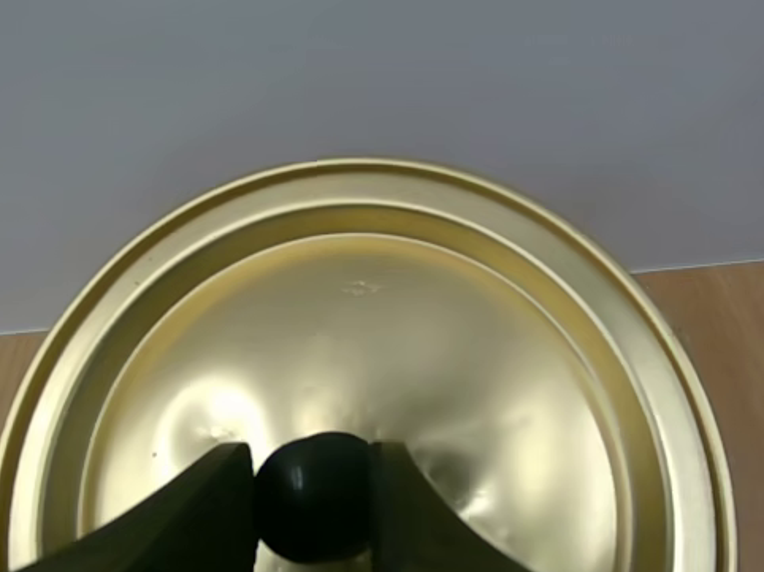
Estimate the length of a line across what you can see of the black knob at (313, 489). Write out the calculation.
Physical size: about 2.5 cm
Edge pixels: (313, 434), (313, 563)
Apparent size = 563 - 434 = 129 px
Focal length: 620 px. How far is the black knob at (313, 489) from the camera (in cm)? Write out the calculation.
Distance = focal length * physical size / apparent size = 620 * 2.5 / 129 = 12.0 cm
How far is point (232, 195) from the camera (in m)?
0.153
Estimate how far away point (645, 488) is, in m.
0.132
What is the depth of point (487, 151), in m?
0.212
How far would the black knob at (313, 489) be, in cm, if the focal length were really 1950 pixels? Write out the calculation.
Distance = focal length * physical size / apparent size = 1950 * 2.5 / 129 = 37.8 cm
